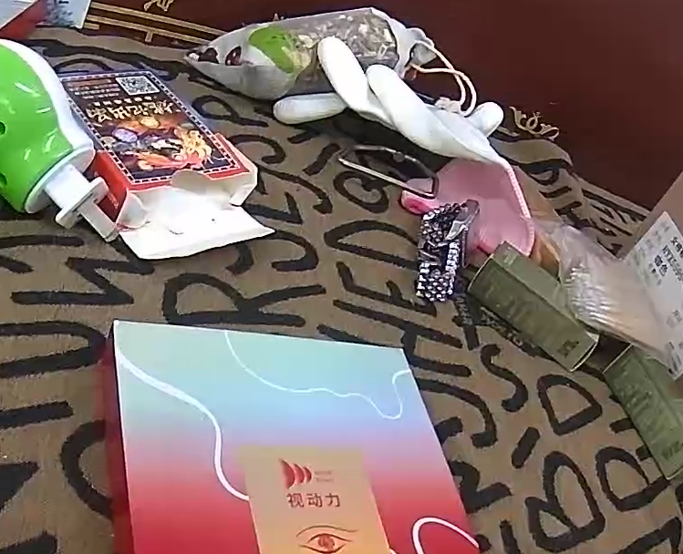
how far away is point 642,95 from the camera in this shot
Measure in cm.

47.2

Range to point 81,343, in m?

0.197

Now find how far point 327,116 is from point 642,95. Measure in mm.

274

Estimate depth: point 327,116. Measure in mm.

346

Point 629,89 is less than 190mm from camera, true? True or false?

False.

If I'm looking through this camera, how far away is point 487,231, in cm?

32.1

